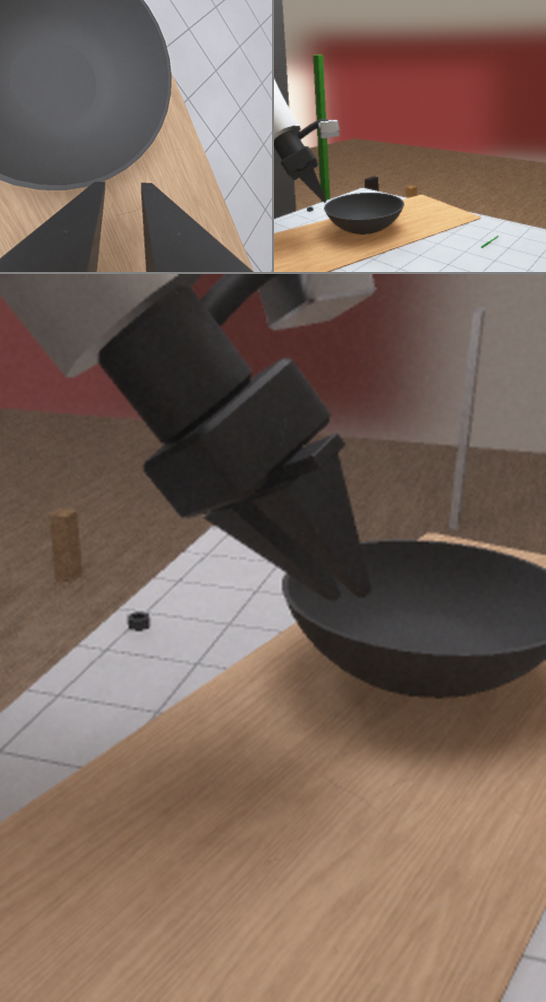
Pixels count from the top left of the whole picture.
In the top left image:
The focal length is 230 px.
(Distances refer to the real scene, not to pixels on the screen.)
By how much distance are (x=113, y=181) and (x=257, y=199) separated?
18.7 centimetres

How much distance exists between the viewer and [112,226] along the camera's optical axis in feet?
0.627

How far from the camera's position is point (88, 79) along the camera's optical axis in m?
0.189

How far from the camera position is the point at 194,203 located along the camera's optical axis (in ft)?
0.764

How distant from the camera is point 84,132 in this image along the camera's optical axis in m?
0.180

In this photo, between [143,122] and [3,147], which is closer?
[3,147]

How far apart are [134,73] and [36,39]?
81 mm

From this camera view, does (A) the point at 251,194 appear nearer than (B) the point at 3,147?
No

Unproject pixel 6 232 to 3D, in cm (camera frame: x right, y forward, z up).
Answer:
(-9.2, 15.5, -6.8)

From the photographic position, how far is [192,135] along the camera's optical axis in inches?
9.45

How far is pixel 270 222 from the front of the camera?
28.6cm

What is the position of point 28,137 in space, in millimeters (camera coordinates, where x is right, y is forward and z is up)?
(-77, 157, -1)

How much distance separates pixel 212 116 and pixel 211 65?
0.060 m

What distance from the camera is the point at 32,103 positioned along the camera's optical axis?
0.167 meters

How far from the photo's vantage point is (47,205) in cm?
16.9

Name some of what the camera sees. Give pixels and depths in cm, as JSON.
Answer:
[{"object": "bowl", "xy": [38, 84], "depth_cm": 17.0}]

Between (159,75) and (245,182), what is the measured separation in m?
0.176

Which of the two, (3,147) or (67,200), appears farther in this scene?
(67,200)
